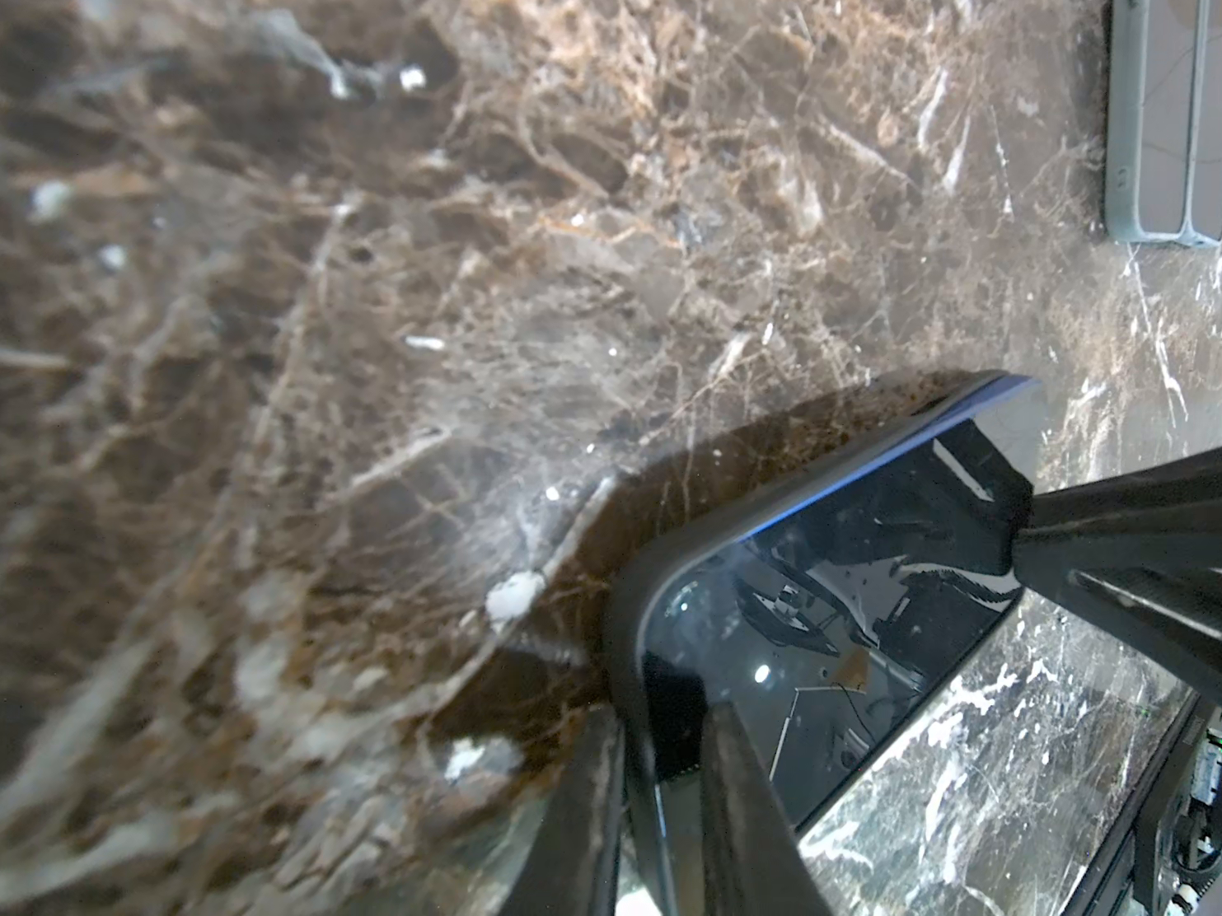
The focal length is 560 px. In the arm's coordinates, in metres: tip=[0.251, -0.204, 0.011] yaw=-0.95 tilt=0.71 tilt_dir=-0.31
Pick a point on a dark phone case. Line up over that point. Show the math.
Dark phone case: at (679, 550)
Where the gripper would land: (653, 742)
Gap right in the image ≈ 0.006 m
Gap up in the image ≈ 0.030 m
Image right, in the arm's axes = (cos(yaw), sin(yaw)) = (cos(-0.95), sin(-0.95)) = (0.582, -0.813)
Image up, in the arm's axes = (-sin(yaw), cos(yaw)) = (0.813, 0.582)
Move = gap right × image right + gap up × image up = 0.006 × (0.582, -0.813) + 0.030 × (0.813, 0.582) = (0.028, 0.013) m
Goal = tip + move = (0.251, -0.204) + (0.028, 0.013) = (0.279, -0.191) m
Distance to move = √(0.028² + 0.013²) = 0.031 m
Lined up to begin with (within 0.02 m)? 0.031 ≥ 0.02, so no
